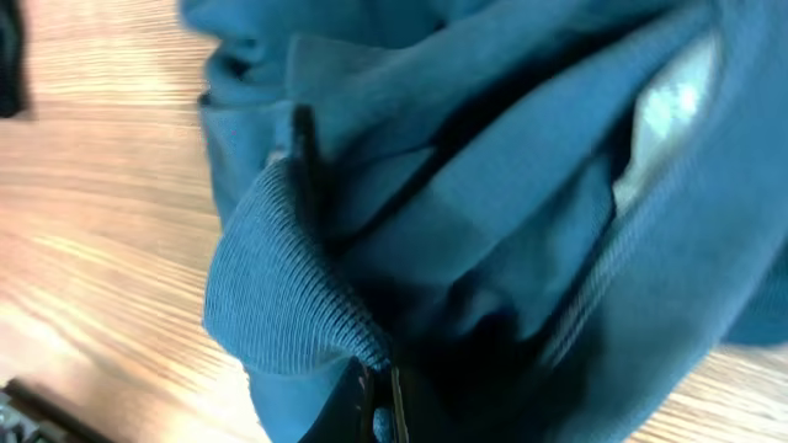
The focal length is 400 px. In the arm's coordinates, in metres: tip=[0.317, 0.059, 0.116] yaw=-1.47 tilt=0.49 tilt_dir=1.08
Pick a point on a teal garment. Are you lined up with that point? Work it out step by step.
Teal garment: pixel (431, 244)
Spot straight below the gripper: (468, 275)
Error right in the picture ~ -0.014 m
Error up in the picture ~ 0.013 m
Picture right, in the arm's axes = (cos(yaw), sin(yaw)) = (cos(-1.47), sin(-1.47)) = (0.101, -0.995)
Picture up, in the arm's axes = (-sin(yaw), cos(yaw)) = (0.995, 0.101)
Move = error right * picture right + error up * picture up = -0.014 * (0.101, -0.995) + 0.013 * (0.995, 0.101) = (0.012, 0.015) m
Goal = tip + move = (0.317, 0.059) + (0.012, 0.015) = (0.329, 0.074) m
Distance to move = sqrt(0.012**2 + 0.015**2) = 0.019 m
Lined up (within 0.02 m)? 0.019 < 0.02, so yes
